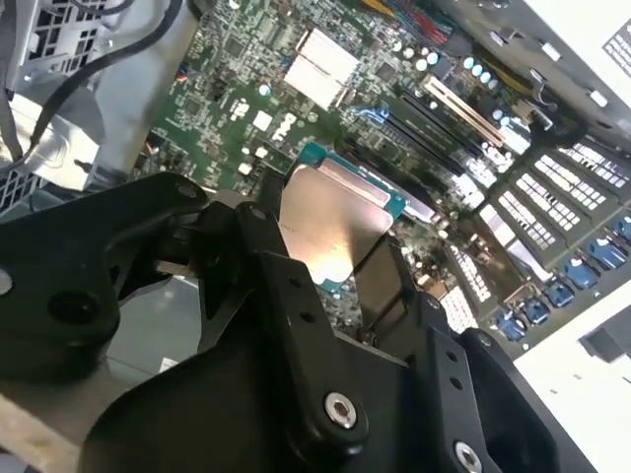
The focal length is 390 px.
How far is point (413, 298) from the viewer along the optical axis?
120mm

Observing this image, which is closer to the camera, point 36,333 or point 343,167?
point 36,333

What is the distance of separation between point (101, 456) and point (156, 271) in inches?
2.10

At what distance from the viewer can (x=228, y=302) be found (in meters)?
0.096

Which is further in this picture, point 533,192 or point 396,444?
point 533,192

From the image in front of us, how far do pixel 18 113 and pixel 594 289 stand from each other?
1.254 feet

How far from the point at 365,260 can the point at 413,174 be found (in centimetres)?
21.9

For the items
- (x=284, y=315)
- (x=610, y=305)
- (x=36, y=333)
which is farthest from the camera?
(x=610, y=305)

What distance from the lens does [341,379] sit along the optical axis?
0.223ft

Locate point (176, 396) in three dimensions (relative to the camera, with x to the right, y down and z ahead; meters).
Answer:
(-0.021, 0.025, 0.060)

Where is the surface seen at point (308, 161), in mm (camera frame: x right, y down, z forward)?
(-2, -25, 133)

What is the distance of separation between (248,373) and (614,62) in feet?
0.665

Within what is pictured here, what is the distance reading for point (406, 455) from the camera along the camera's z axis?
6.7cm

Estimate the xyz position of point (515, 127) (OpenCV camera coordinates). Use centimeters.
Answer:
(16.9, -9.2, 32.7)

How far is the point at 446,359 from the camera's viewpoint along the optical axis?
0.291 ft

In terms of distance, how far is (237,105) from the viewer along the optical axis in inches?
12.64

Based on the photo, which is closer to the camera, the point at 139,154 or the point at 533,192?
the point at 533,192

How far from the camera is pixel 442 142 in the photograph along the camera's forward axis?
1.102 ft

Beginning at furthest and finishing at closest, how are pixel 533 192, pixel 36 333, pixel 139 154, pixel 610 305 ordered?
pixel 139 154 > pixel 533 192 > pixel 610 305 > pixel 36 333

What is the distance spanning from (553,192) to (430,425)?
0.958ft

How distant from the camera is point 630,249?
0.809 ft

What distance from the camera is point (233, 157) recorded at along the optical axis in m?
0.344

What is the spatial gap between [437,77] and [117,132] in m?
0.277
